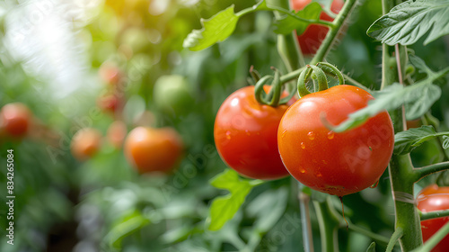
In this image, is the green leaf @ (x=229, y=200) narrower than 2cm? (yes/no) no
Does the width of the green tomato @ (x=172, y=95) exceed 2.6cm? (yes/no) yes
To grasp the ripe red tomato @ (x=332, y=148), what opening width is needed, in centimeters? approximately 6.9cm
